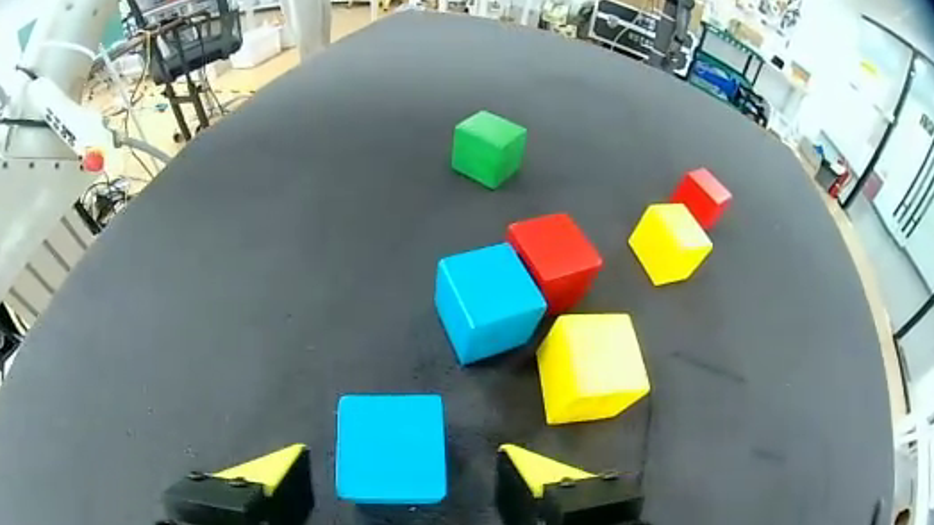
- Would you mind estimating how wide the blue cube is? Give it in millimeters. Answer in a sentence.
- It's about 30 millimeters across.
